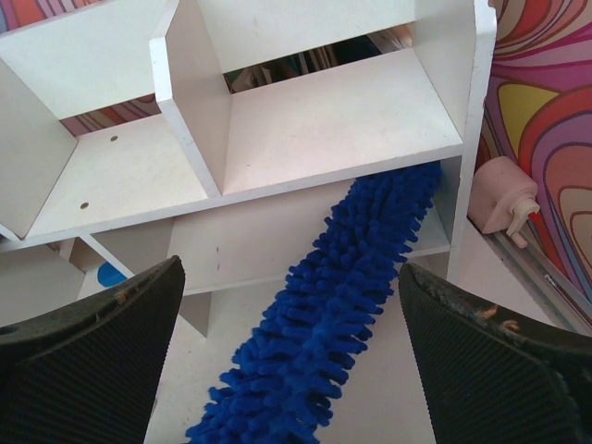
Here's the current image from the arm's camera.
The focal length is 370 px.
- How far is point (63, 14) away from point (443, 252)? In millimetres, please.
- 422 mm.
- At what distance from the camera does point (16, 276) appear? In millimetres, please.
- 507 mm.
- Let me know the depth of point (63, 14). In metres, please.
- 0.309 m.
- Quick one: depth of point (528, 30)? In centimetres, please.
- 36.6 cm.
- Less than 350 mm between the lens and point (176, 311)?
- Yes.
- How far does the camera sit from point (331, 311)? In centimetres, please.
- 25.9 cm.
